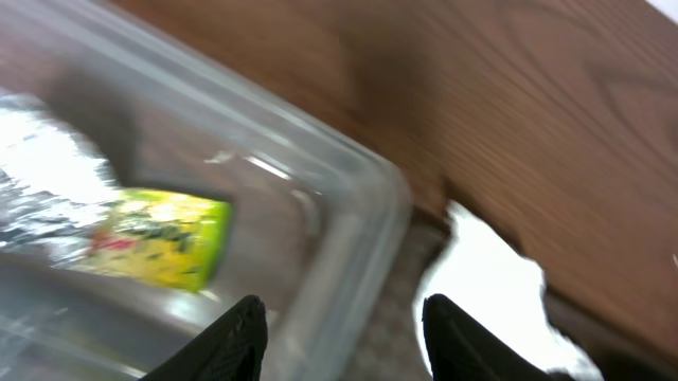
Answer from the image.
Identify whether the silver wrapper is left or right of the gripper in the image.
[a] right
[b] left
[b]
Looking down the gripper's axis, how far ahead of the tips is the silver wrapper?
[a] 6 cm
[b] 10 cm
[b]
